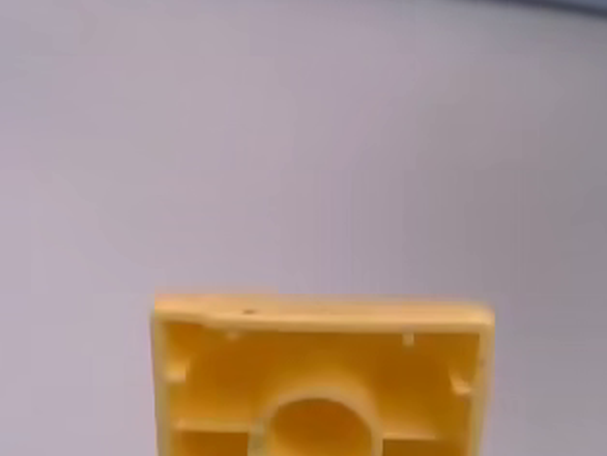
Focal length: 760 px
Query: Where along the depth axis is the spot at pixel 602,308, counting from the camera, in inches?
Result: 12.5 inches or so.
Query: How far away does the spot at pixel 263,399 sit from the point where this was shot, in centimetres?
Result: 7.3 centimetres, roughly.
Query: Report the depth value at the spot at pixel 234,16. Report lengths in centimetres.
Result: Looks like 41.4 centimetres.
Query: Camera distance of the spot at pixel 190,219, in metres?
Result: About 0.335 metres from the camera.
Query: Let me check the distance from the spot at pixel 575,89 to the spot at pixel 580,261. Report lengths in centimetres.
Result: Around 10.7 centimetres.
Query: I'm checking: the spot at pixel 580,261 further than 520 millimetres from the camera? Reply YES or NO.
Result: NO
